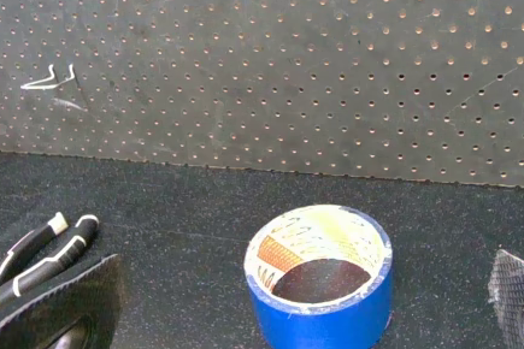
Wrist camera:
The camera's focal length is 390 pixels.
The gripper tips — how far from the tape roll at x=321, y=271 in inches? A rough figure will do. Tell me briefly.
Estimated at 9 inches.
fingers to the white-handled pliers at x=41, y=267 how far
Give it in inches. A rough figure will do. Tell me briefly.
Around 12 inches, I'd say.
